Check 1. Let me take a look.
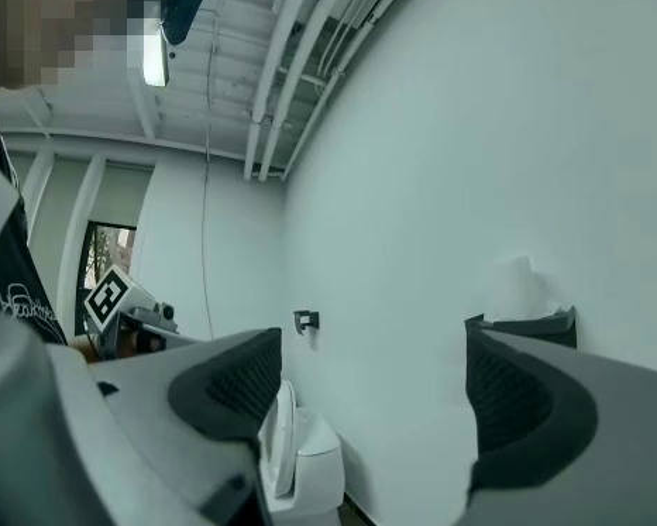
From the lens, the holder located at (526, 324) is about 0.22 m away.
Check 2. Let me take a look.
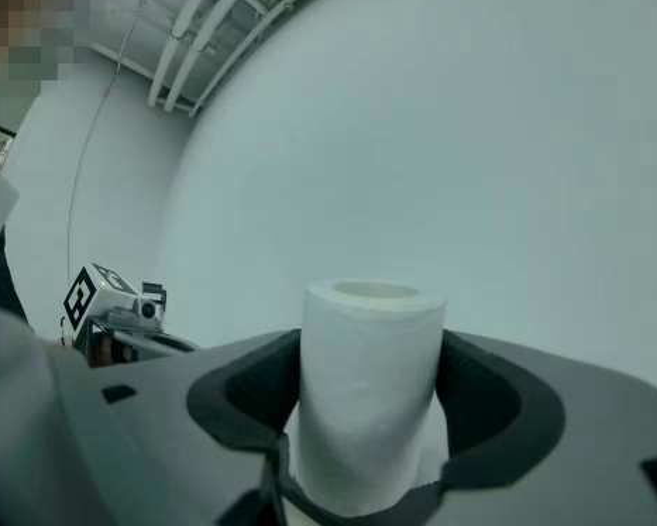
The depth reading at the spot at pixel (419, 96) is 0.18 m.
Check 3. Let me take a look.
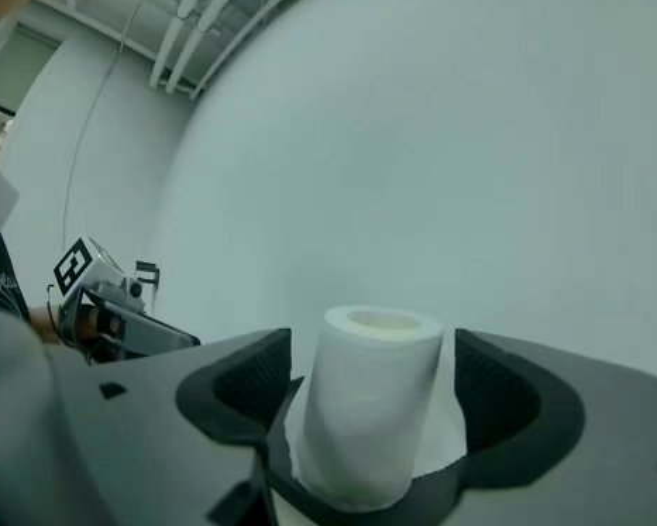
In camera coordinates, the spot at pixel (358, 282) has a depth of 0.19 m.
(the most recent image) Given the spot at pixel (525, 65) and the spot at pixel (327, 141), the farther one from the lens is the spot at pixel (327, 141).
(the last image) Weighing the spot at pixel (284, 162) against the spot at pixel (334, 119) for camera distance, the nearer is the spot at pixel (334, 119).
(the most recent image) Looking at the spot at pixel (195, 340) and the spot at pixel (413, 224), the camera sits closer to the spot at pixel (413, 224).
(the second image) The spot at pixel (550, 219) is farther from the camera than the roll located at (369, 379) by 0.03 m.
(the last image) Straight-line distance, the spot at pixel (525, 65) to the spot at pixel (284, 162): 0.32 m.
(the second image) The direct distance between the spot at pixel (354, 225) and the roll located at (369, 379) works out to 0.18 m.
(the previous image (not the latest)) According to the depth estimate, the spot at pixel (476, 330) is 0.13 m from the camera.
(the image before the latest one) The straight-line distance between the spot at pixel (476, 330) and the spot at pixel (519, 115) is 0.19 m.
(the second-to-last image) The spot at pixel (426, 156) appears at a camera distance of 0.17 m.
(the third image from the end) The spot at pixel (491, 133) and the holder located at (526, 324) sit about 0.40 m from each other.
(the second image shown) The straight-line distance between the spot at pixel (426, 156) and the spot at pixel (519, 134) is 0.09 m.
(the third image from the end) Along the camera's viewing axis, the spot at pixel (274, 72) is 1.07 m out.
